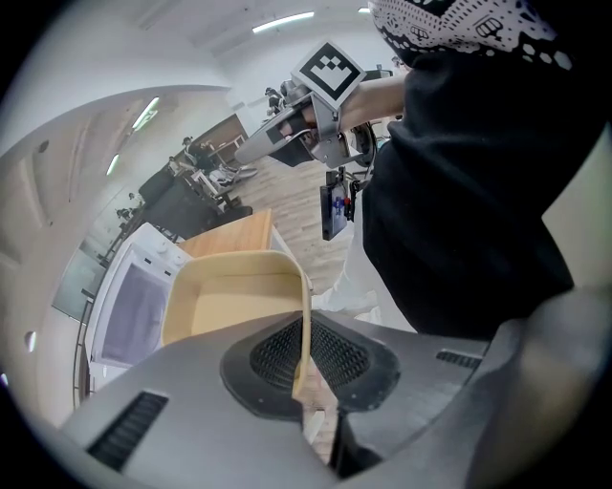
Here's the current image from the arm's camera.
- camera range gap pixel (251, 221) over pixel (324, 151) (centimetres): 35.4
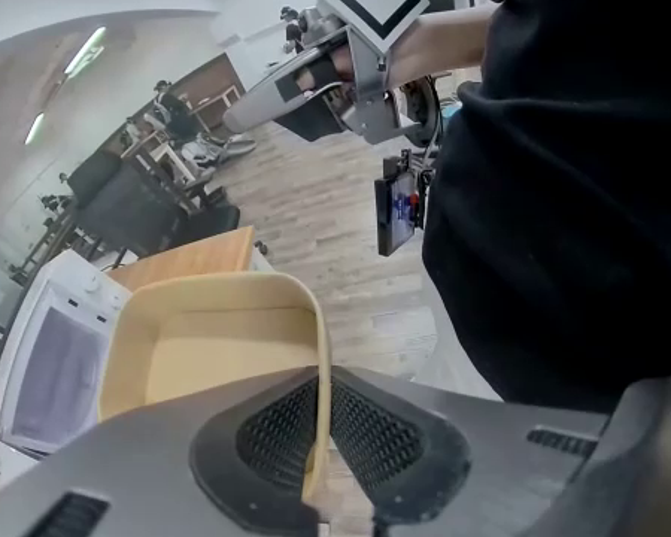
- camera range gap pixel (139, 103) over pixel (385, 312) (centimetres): 164.3
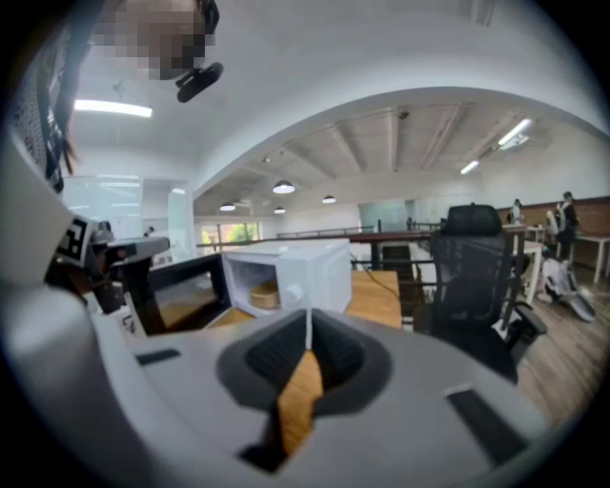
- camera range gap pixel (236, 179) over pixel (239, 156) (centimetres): 309.3
